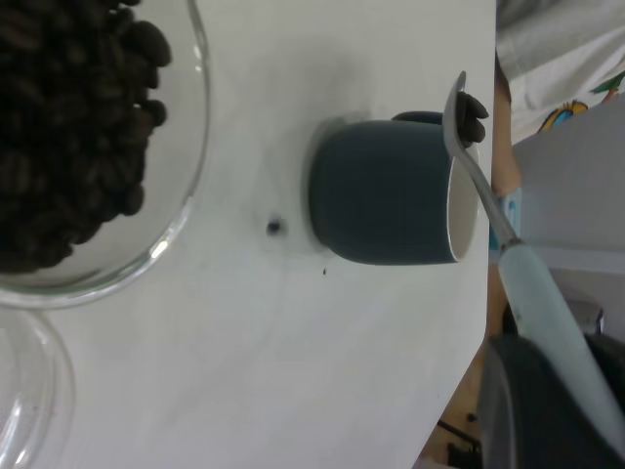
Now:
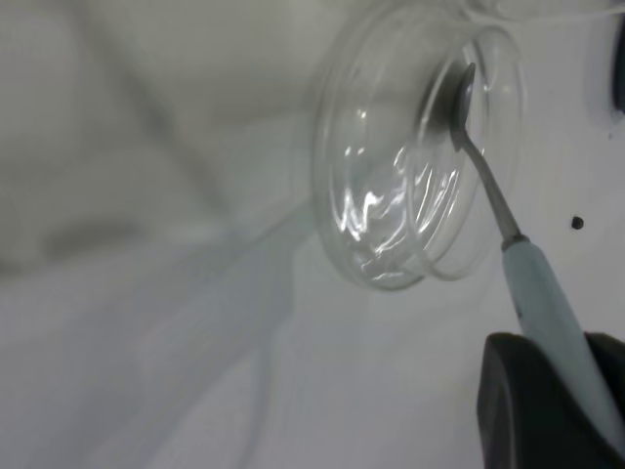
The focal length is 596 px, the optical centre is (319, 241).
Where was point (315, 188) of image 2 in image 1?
out of view
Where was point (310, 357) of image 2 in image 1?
out of view
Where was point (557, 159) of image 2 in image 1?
[243, 317]
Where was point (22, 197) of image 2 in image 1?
out of view
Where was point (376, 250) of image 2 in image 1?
out of view
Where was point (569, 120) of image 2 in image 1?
[252, 277]
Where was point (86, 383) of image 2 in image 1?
out of view
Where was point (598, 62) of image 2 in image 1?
[282, 215]
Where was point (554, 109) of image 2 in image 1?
[221, 276]
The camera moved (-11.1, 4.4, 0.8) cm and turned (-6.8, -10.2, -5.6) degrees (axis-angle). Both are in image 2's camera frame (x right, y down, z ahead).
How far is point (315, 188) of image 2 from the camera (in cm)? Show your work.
Same point in image 1: out of view, so can't triangulate
Depth by eye ~ 16.5 cm
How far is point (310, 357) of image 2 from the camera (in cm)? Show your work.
Same point in image 1: out of view, so can't triangulate
Depth by eye ~ 18.2 cm
